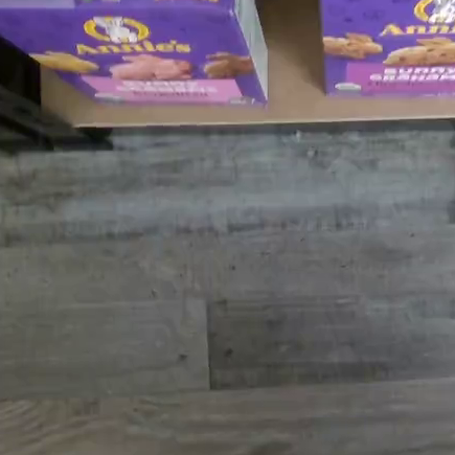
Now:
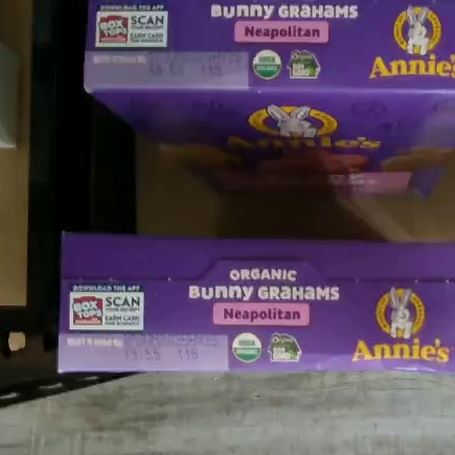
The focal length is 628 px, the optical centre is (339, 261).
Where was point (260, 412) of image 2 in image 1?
[151, 190]
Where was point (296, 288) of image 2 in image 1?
out of view
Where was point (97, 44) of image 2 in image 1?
out of view
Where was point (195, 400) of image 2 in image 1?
[96, 180]
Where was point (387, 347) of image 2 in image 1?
out of view
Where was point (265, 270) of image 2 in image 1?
out of view
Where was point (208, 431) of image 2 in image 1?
[108, 205]
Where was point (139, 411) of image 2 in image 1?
[49, 190]
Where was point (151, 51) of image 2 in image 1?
out of view
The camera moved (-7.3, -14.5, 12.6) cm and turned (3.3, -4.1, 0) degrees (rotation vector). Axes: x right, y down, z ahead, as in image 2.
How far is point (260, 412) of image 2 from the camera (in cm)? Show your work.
In image 1: (151, 190)
Lens distortion: small
With the camera's turn undone = (151, 190) rotated by (-3.3, 4.1, 0) degrees = (200, 227)
Disparity in y = 227 - 412 = -185 px
Pixels from centre = 227 - 261 = -34 px
Depth = (focal length × move down - pixels from centre × move ahead) / disparity = (628 × (-14.5) - (-34) × 12.6) / (-185) = (-9106 - (-428.4)) / (-185) = -8677.6 / (-185) = 46.9 cm
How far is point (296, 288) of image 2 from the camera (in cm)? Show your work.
In image 1: out of view, so can't triangulate
Estimated depth ≈ 20.5 cm
